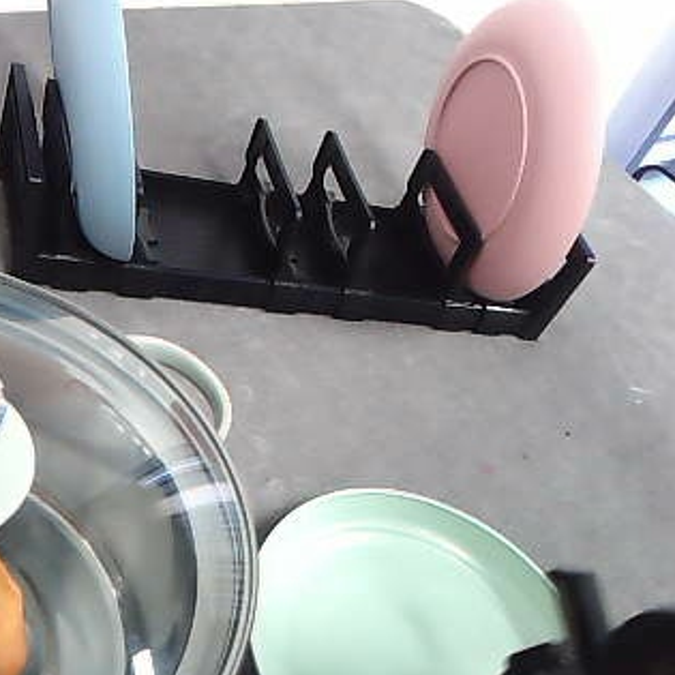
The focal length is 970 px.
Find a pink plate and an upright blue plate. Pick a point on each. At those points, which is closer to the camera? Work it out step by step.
Pink plate: pixel (508, 140), depth ≈ 65.3 cm
Upright blue plate: pixel (91, 108), depth ≈ 50.9 cm
Comparison: 50.9 < 65.3
Closer: upright blue plate
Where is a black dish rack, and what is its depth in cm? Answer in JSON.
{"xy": [260, 236], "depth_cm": 70.5}
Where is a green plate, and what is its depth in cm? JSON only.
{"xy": [403, 646], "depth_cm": 53.2}
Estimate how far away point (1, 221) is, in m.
0.647
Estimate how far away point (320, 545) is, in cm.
55.4
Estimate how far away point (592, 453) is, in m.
0.696
